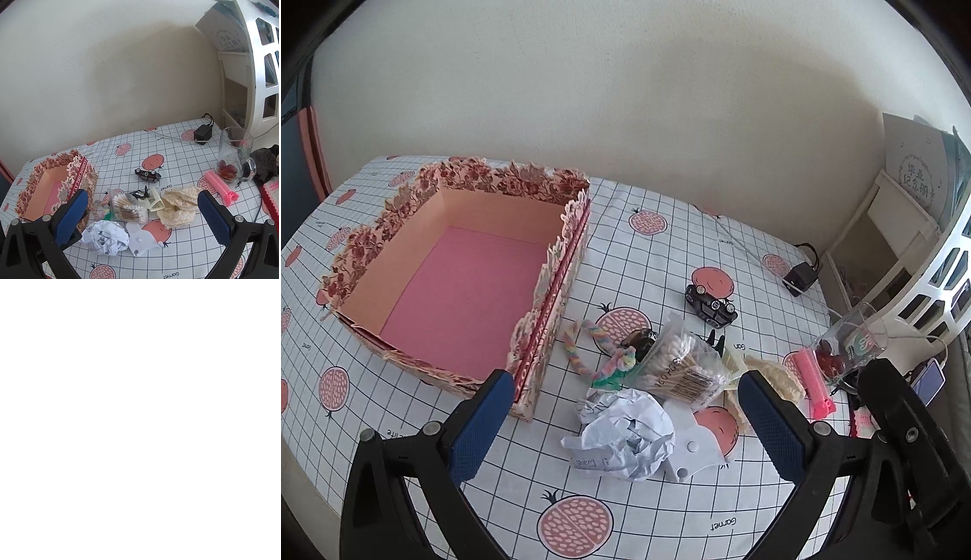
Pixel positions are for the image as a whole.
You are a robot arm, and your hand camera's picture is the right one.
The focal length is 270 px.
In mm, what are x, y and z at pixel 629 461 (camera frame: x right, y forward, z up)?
(3, 163, -118)

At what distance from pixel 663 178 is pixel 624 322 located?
14.72 inches

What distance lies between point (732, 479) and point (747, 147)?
553 mm

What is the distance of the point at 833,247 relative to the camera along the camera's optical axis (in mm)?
511

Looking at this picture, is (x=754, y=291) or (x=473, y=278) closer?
(x=473, y=278)

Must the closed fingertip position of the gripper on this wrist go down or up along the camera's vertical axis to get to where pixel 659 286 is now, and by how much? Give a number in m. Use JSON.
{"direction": "up", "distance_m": 0.048}

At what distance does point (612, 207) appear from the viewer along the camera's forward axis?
43.6 centimetres

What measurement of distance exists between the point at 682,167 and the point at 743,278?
0.27 m

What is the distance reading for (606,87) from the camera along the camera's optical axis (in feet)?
1.29

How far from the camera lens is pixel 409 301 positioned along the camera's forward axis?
250mm

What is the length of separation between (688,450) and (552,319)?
169mm

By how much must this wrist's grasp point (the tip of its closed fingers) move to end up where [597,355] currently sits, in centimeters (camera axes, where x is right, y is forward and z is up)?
(-2.8, 14.1, -2.8)

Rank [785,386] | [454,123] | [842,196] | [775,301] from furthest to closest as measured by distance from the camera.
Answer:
[454,123] > [842,196] > [775,301] > [785,386]

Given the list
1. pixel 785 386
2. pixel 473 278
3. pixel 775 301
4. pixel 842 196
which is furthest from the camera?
pixel 842 196

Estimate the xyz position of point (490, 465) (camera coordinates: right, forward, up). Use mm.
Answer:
(-120, 180, -152)

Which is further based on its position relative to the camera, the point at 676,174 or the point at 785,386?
the point at 676,174

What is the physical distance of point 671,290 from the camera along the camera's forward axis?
0.35 m

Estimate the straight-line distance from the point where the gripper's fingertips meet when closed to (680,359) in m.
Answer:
0.10

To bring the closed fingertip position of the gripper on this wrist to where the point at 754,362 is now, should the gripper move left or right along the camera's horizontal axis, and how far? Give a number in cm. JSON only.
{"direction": "right", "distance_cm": 14.6}

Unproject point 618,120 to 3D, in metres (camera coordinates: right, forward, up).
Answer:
(-0.013, 0.446, 0.353)

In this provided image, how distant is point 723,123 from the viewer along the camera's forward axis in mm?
405

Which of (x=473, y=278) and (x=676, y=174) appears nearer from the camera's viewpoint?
(x=473, y=278)

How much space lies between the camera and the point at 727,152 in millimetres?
452

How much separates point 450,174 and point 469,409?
1.076 ft

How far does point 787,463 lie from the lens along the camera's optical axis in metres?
0.06

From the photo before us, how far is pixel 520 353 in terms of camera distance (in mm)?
153

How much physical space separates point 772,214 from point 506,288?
1.855 ft
